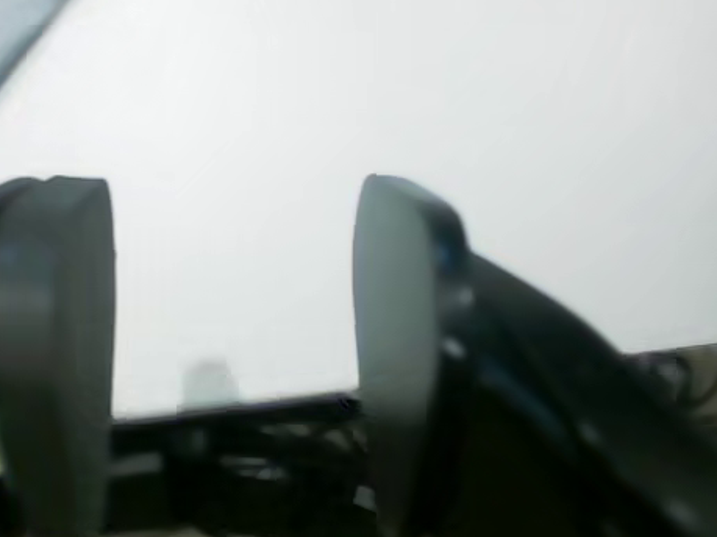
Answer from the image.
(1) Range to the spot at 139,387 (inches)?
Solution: approx. 8.5 inches
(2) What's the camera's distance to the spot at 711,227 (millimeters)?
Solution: approx. 237 millimeters
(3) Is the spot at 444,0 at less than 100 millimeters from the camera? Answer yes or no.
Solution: no
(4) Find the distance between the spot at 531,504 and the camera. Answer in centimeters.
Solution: approx. 7.7 centimeters
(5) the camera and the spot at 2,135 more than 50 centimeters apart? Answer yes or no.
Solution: no
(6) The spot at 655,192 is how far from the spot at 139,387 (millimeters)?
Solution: approx. 145 millimeters
